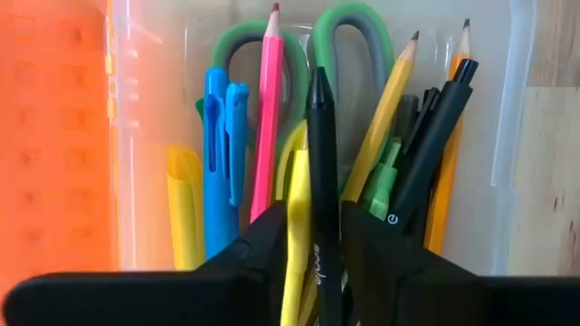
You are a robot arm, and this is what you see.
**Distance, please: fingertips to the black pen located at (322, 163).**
Approximately 0.024 metres

